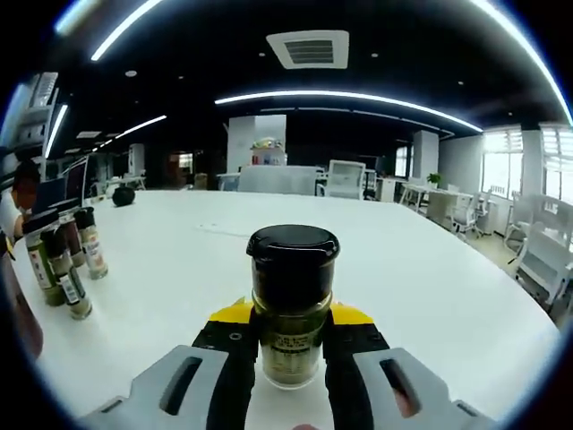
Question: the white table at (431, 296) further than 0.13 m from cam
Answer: yes

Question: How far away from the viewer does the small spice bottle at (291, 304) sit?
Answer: approx. 0.07 m

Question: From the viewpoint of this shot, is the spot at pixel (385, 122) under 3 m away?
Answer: no

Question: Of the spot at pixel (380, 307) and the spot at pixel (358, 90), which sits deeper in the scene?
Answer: the spot at pixel (358, 90)

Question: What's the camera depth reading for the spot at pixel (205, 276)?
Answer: approx. 0.24 m

